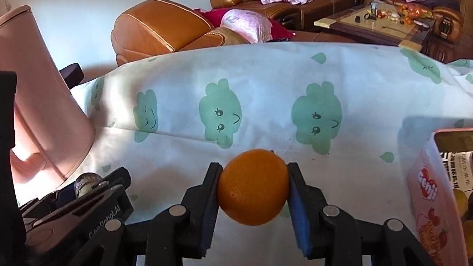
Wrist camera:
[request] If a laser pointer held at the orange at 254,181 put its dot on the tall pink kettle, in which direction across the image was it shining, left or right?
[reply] left
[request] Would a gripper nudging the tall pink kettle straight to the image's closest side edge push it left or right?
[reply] left
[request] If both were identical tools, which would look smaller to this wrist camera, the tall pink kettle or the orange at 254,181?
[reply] the tall pink kettle
